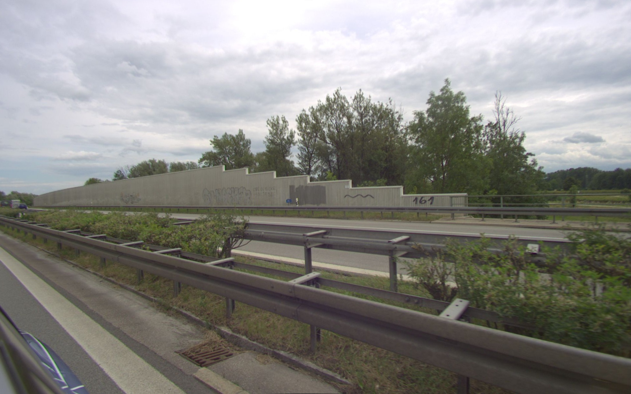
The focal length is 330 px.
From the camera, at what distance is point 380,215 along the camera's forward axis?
64.3 feet

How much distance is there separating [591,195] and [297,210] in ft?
50.9

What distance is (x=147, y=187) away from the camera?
144 feet

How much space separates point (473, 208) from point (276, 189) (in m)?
15.7

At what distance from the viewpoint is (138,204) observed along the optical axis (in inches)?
1808

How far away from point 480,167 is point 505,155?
11.6 m

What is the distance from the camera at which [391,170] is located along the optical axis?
60.3 meters

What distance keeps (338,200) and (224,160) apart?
2164 inches

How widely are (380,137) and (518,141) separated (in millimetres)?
23036

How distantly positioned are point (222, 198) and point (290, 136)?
3495 centimetres

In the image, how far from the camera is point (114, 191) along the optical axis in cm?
5233

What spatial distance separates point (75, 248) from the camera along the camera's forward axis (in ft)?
31.6

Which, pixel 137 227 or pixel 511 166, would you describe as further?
pixel 511 166

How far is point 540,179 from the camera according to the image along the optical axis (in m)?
29.0

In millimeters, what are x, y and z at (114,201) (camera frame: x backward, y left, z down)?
(-52486, 31432, 896)

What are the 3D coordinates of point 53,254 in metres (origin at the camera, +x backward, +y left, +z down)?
(-9.22, 7.24, 1.61)

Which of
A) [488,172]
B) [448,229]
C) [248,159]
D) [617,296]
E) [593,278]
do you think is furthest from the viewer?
[248,159]

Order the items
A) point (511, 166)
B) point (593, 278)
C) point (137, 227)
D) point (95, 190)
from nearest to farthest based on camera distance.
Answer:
point (593, 278), point (137, 227), point (511, 166), point (95, 190)

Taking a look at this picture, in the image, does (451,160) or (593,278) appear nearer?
(593,278)

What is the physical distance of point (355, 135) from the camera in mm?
49458

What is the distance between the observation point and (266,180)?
1092 inches

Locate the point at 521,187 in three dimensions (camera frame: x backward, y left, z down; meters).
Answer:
(-32.88, -21.11, -0.82)

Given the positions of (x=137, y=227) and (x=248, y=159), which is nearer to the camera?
(x=137, y=227)
